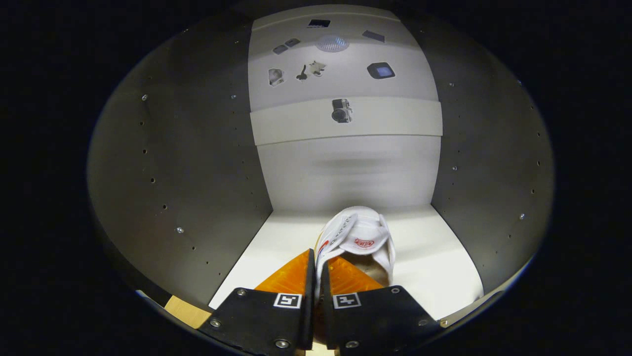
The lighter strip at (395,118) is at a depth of 22.1 centimetres.
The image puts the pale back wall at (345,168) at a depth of 26.9 centimetres.
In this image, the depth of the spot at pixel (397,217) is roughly 26.5 centimetres.
